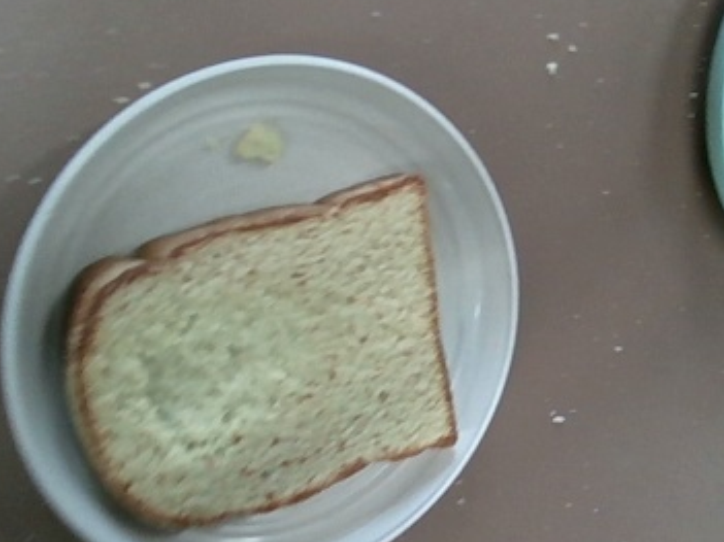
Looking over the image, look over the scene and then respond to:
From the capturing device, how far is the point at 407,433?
0.321m

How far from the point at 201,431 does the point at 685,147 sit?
283mm

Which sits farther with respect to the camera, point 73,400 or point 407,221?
point 407,221

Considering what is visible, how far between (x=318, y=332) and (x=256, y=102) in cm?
8.5

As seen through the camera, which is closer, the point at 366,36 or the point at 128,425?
the point at 128,425

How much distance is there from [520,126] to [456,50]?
0.152ft

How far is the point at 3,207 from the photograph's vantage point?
0.262 meters

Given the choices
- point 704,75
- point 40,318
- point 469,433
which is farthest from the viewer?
point 704,75

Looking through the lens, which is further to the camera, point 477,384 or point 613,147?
point 613,147

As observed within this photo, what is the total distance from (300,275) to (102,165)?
0.247 ft

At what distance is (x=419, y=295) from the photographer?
315mm

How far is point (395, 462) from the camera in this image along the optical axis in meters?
0.336

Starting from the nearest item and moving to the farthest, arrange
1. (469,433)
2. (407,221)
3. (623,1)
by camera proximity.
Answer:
(407,221), (469,433), (623,1)

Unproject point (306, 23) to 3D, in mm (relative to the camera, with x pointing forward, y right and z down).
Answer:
(301, -20, -90)

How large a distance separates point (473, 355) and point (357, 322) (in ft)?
0.215

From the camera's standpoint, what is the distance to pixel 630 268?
1.322 ft

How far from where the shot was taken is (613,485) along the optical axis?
42.6 cm

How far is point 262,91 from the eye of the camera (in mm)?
286

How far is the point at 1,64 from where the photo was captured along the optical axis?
0.839 feet

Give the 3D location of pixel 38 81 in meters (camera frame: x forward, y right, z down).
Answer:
(0.262, -0.102, -0.059)

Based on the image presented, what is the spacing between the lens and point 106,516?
10.80 inches

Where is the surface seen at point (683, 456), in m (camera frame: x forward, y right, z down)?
(0.452, 0.189, 0.109)

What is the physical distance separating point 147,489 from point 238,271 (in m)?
0.082
